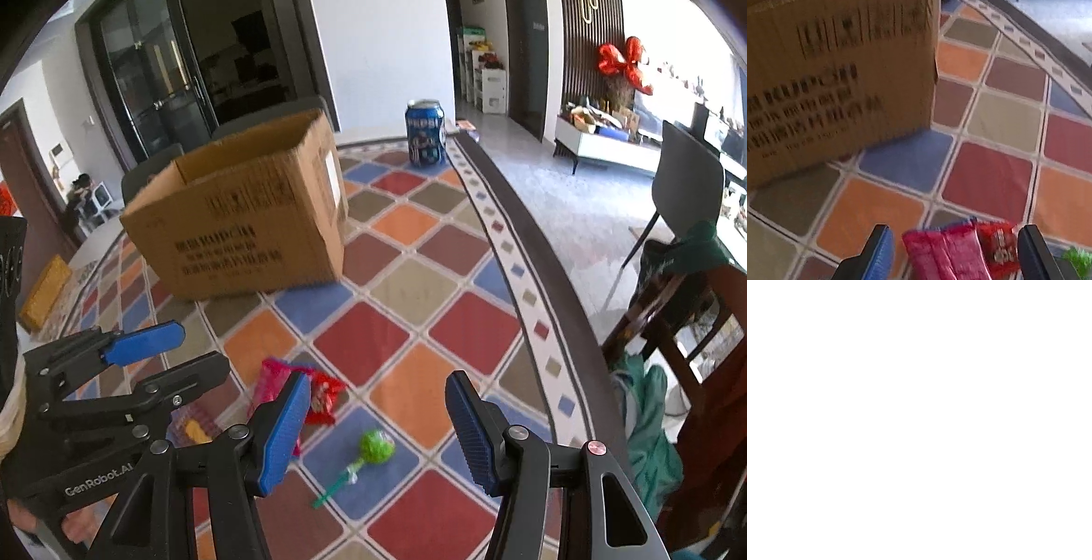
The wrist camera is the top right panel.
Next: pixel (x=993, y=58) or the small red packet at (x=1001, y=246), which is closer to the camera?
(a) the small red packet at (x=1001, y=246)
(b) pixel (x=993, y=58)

a

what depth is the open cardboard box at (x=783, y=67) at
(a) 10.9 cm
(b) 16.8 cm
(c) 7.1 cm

b

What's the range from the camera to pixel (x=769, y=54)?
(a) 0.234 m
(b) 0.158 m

b

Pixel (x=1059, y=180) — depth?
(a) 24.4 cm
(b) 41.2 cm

a

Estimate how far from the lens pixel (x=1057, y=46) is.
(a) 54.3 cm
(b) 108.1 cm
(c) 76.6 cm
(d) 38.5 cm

d

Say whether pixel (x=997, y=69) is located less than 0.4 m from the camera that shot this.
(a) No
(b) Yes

b

